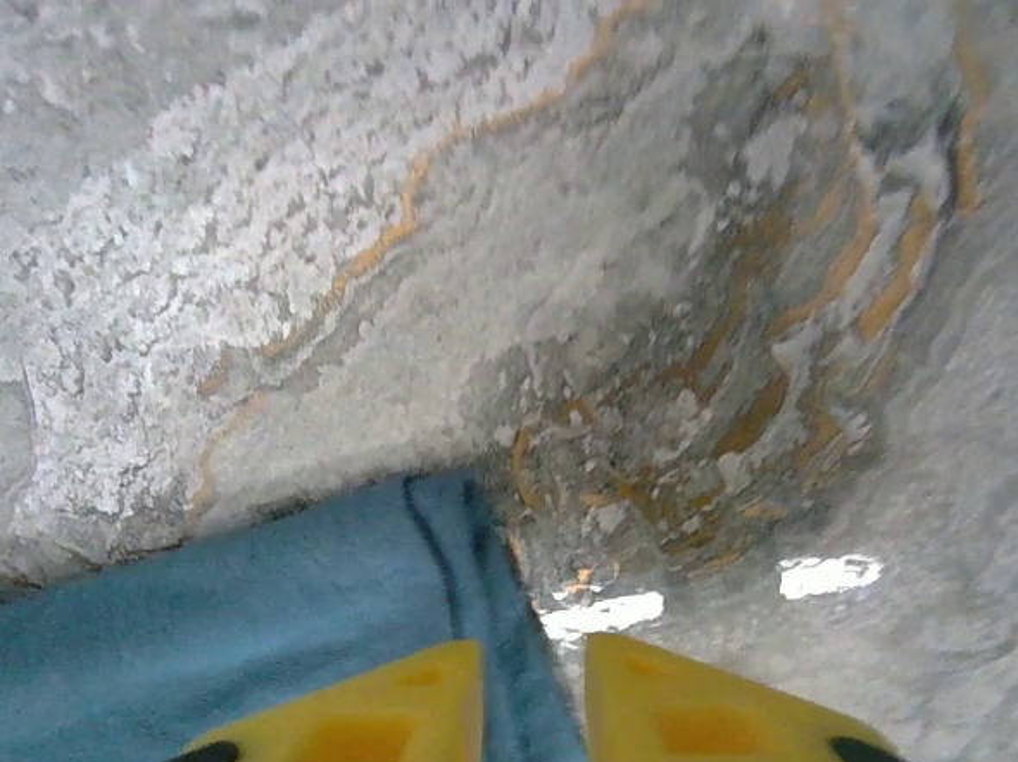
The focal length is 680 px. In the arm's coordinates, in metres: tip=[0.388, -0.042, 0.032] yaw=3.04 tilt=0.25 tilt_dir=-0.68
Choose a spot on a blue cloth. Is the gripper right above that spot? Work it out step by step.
Blue cloth: at (104, 671)
Where the gripper would land: (556, 595)
Gap right in the image ≈ -0.080 m
Gap up in the image ≈ -0.017 m
Image right, in the arm's axes = (cos(yaw), sin(yaw)) = (cos(3.04), sin(3.04)) = (-0.995, 0.101)
Image up, in the arm's axes = (-sin(yaw), cos(yaw)) = (-0.101, -0.995)
Move = gap right × image right + gap up × image up = -0.080 × (-0.995, 0.101) + (-0.017) × (-0.101, -0.995) = (0.081, 0.009) m
Goal = tip + move = (0.388, -0.042) + (0.081, 0.009) = (0.469, -0.033) m
Length of the move = √(0.081² + 0.009²) = 0.081 m
Lined up (within 0.02 m)? 0.081 ≥ 0.02, so no
